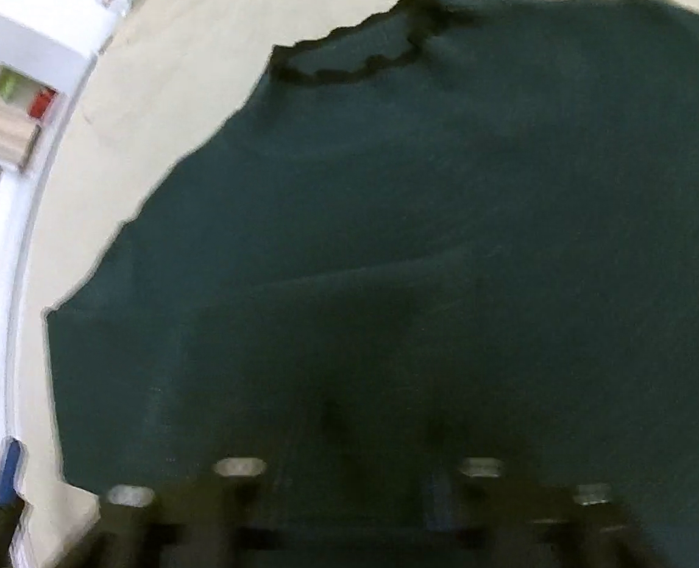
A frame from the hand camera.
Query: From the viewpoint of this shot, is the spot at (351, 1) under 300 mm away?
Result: yes
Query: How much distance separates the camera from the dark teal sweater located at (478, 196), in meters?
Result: Estimated at 0.120 m.
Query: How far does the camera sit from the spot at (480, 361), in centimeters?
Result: Depth: 11.0 cm.
